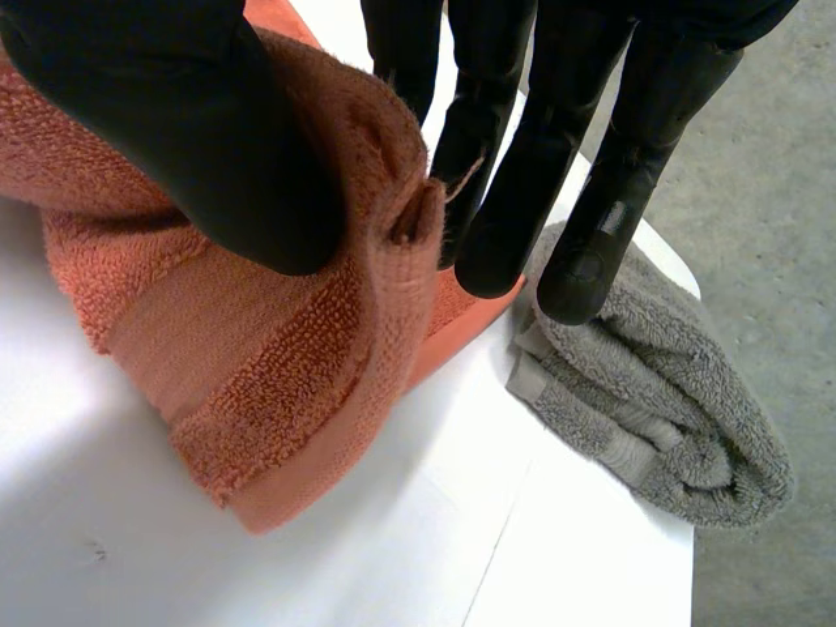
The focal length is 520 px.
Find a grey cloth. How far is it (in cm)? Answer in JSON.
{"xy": [640, 388], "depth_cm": 27.5}
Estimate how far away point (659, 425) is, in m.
0.289
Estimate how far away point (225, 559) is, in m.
0.169
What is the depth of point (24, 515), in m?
0.146
